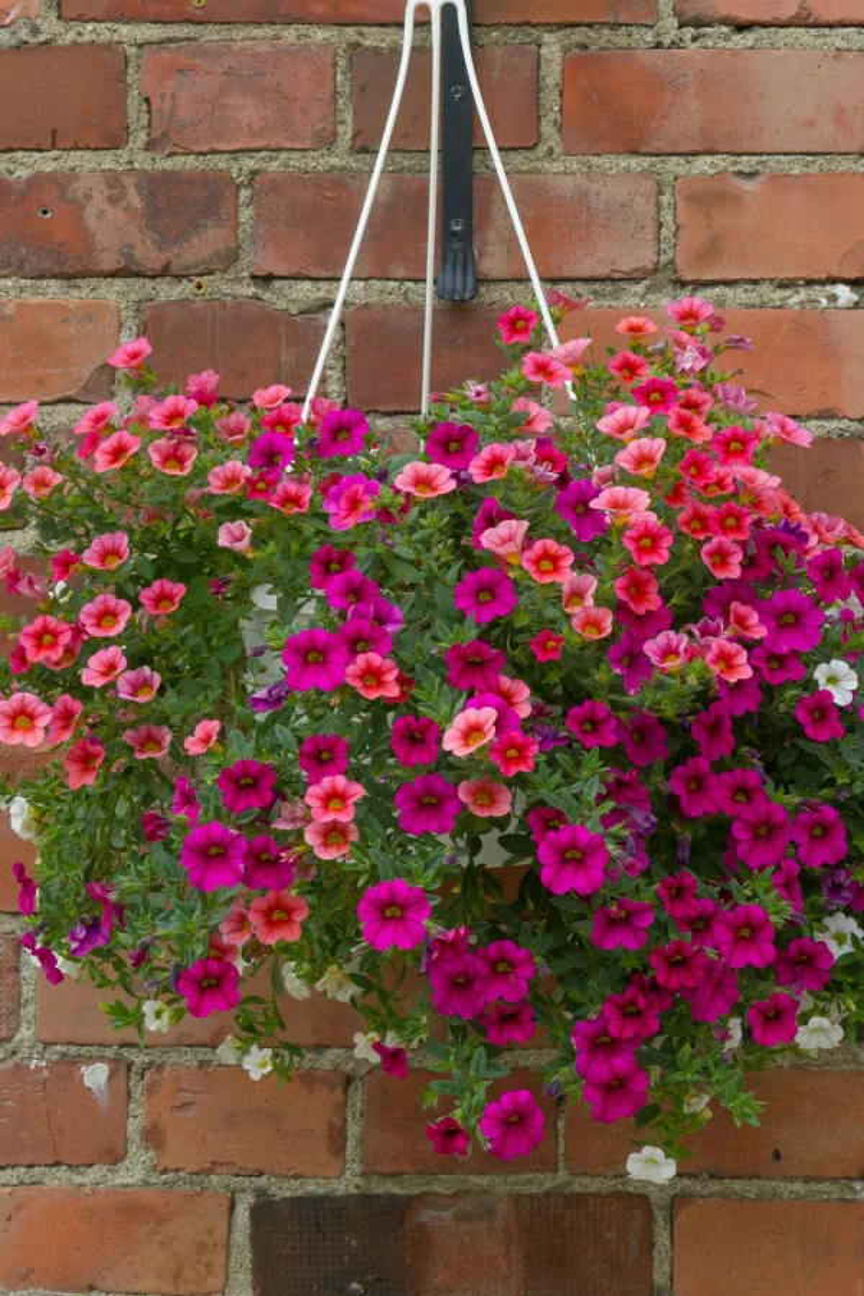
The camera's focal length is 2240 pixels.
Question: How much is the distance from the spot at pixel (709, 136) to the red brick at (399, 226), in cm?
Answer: 17.8 centimetres

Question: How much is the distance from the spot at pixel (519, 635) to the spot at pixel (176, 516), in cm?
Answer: 17.3 centimetres

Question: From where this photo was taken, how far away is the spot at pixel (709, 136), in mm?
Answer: 1238 millimetres

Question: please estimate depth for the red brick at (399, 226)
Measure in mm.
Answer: 1241 millimetres

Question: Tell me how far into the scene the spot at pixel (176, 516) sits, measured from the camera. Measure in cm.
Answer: 104.2 centimetres

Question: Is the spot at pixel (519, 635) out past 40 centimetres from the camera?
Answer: yes

